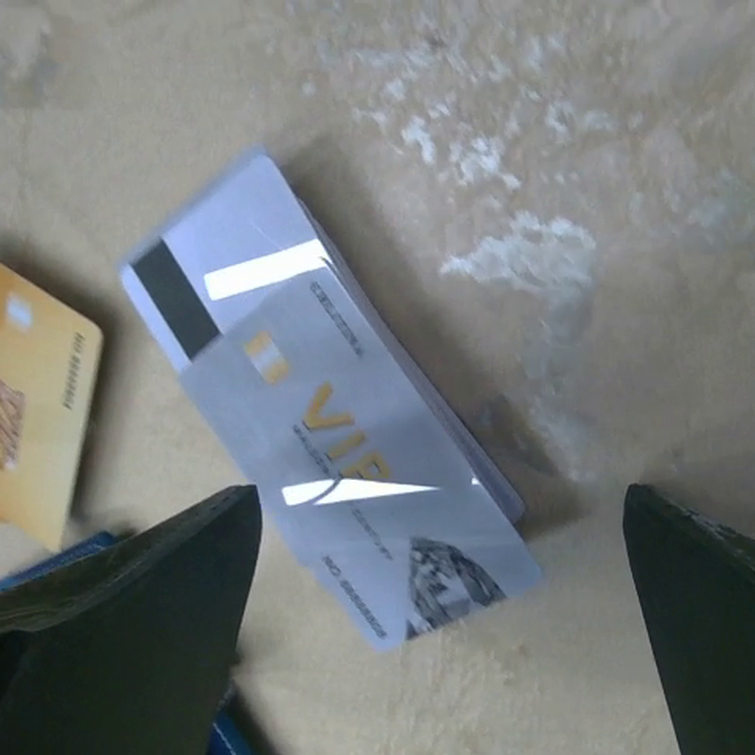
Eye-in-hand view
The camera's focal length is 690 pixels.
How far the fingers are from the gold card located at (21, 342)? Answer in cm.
13.0
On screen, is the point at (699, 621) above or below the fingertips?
below
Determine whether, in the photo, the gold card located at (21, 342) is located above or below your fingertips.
above
